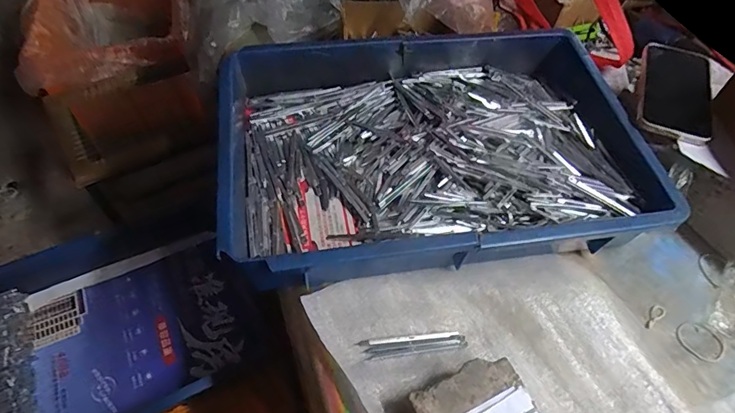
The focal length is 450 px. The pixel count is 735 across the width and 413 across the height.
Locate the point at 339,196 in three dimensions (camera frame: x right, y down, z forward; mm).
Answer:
(-30, -11, 486)

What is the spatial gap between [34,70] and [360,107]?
78.5 centimetres

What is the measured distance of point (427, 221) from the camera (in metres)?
0.453

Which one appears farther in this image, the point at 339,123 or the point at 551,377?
the point at 339,123

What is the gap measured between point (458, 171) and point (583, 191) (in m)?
0.127

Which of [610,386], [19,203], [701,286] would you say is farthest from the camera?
[19,203]

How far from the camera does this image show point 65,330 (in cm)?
64.6

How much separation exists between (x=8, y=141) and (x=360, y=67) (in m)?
1.048

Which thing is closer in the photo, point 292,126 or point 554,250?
point 554,250

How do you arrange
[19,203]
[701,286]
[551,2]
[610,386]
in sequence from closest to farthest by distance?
[610,386] < [701,286] < [551,2] < [19,203]

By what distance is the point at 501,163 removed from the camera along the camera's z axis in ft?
1.555

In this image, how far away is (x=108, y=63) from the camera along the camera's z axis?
94.1 centimetres

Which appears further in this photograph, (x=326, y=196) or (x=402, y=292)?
(x=326, y=196)

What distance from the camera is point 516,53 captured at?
560 mm

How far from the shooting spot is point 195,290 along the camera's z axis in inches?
26.92

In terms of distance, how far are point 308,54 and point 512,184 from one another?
0.895 feet

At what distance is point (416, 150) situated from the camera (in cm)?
49.3

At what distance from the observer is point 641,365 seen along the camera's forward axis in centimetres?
39.1

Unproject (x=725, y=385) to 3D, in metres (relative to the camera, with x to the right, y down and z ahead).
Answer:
(0.318, 0.159, 0.401)

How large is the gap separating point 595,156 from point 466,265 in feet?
0.630

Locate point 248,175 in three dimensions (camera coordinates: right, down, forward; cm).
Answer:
(-12.4, -3.2, 46.9)

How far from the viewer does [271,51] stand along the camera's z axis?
1.653 feet

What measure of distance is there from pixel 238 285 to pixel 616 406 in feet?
1.704
